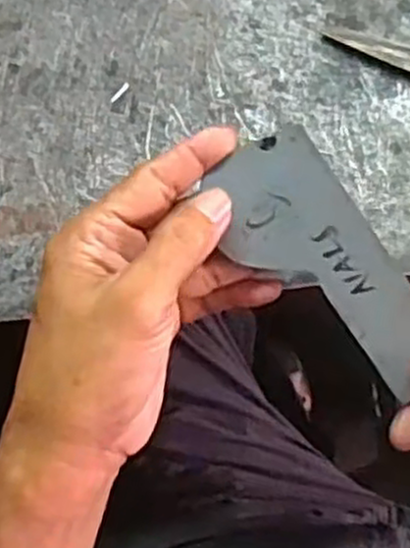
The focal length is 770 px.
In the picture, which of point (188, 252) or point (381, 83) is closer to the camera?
point (188, 252)

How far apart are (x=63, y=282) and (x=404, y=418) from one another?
15.5 cm

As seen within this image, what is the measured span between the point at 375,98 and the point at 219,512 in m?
0.316

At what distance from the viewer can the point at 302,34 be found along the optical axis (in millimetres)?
412

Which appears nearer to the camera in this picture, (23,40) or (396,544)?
(23,40)

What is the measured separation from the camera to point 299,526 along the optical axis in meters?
0.547

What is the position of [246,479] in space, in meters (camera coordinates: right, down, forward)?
(0.032, 0.151, 0.583)

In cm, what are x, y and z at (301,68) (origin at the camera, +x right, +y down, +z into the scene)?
(5.3, -11.2, 40.8)

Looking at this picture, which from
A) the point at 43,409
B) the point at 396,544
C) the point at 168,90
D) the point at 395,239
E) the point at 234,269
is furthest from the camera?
the point at 396,544

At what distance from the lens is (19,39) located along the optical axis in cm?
43.5

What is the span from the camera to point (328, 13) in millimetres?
412

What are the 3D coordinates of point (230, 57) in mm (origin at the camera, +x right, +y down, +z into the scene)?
(14, -120, 415)

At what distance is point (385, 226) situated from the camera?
1.239 ft

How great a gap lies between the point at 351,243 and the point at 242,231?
0.153 feet

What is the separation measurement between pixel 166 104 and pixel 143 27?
50 millimetres

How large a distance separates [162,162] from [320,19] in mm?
160

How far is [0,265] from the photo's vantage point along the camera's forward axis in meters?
0.406

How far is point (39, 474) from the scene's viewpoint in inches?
11.35

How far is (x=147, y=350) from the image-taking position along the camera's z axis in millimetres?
287

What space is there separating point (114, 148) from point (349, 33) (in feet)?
0.468

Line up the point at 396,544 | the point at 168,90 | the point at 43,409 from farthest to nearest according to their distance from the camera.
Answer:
the point at 396,544, the point at 168,90, the point at 43,409

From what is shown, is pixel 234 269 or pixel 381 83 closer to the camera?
pixel 234 269

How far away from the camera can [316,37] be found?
0.410m
